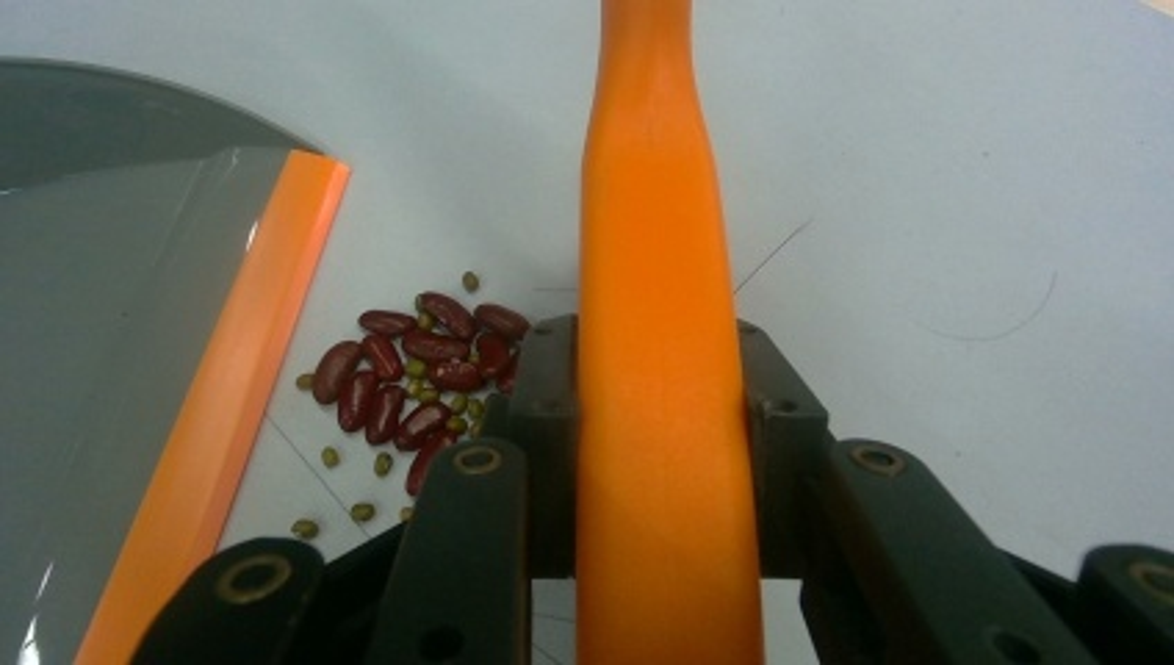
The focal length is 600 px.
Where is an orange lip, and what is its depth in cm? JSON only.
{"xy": [220, 417], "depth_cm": 14.1}
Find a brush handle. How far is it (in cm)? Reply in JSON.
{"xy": [660, 361], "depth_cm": 8.5}
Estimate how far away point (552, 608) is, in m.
0.114
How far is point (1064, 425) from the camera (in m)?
0.148
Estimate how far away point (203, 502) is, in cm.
13.5
